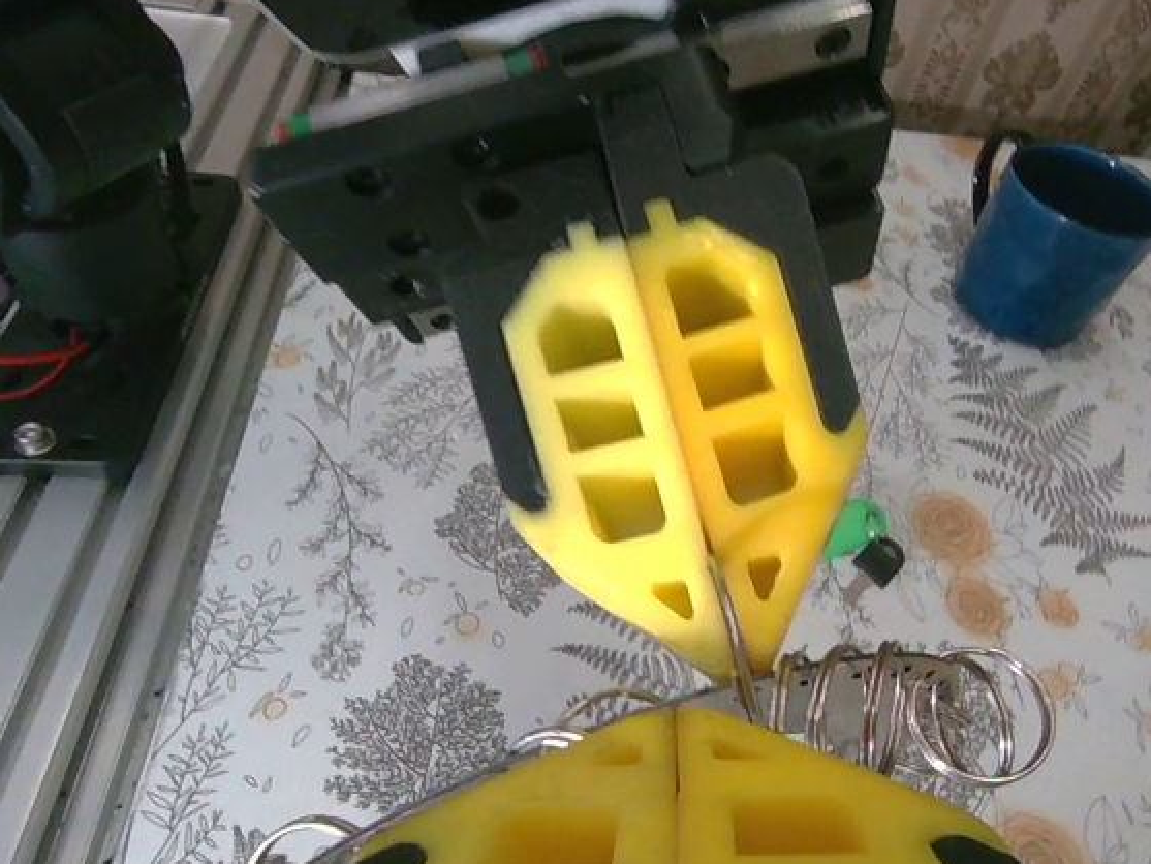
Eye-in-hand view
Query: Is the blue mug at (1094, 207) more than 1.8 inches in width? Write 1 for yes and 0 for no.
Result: 1
